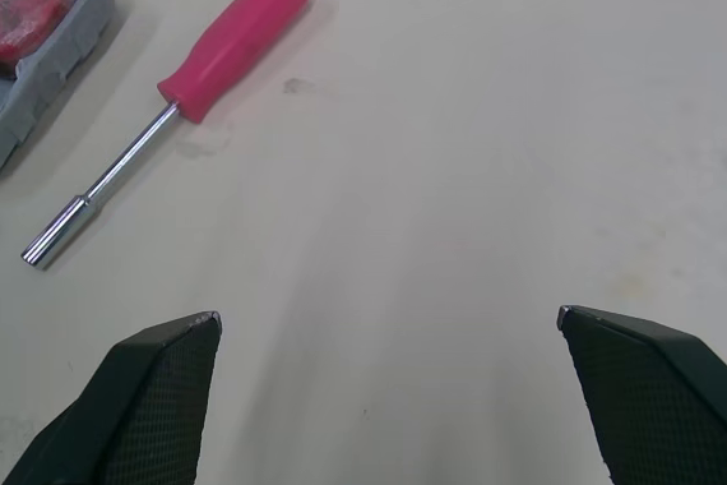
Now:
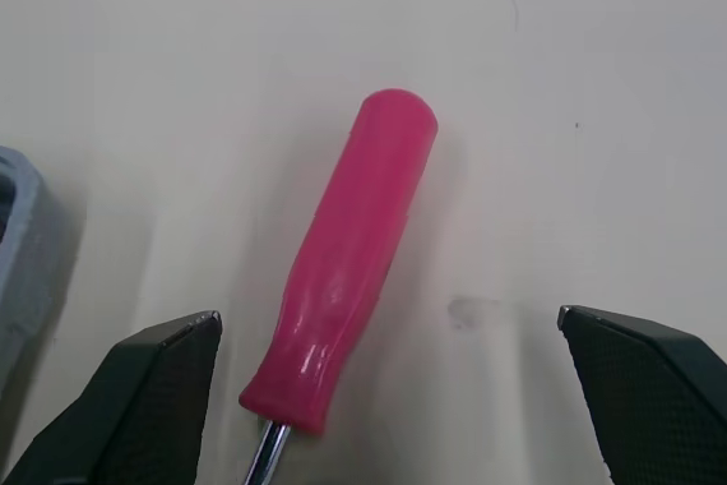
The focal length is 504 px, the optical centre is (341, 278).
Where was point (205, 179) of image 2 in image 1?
[194, 2]
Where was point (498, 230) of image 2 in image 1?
[335, 51]
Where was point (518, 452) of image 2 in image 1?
[288, 150]
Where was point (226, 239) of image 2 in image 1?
[192, 33]
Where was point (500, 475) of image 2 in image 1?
[274, 157]
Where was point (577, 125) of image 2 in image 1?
[413, 4]
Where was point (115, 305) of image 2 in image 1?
[127, 54]
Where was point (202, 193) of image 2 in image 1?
[189, 9]
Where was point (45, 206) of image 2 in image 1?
out of view
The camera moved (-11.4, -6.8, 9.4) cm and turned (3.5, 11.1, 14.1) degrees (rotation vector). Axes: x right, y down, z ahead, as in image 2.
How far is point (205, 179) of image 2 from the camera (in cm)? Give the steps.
Same point in image 1: (194, 2)
Lens distortion: small
Corrected for the turn = (194, 2) rotated by (-3.5, -11.1, -14.1) degrees = (22, 76)
Parallax in x = 22 - 205 = -183 px
Pixels from centre = 22 - 341 = -319 px
Depth = (focal length * move right - pixels from centre * move ahead) / parallax = (504 * (-11.4) - (-319) * 9.4) / (-183) = (-5745.6 - (-2998.6)) / (-183) = -2747 / (-183) = 15.0 cm
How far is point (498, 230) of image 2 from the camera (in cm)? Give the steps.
Same point in image 1: (335, 51)
Lens distortion: small
Corrected for the turn = (335, 51) rotated by (-3.5, -11.1, -14.1) degrees = (186, 101)
Parallax in x = 186 - 498 = -312 px
Pixels from centre = 186 - 341 = -155 px
Depth = (focal length * move right - pixels from centre * move ahead) / parallax = (504 * (-11.4) - (-155) * 9.4) / (-312) = (-5745.6 - (-1457)) / (-312) = -4288.6 / (-312) = 13.7 cm
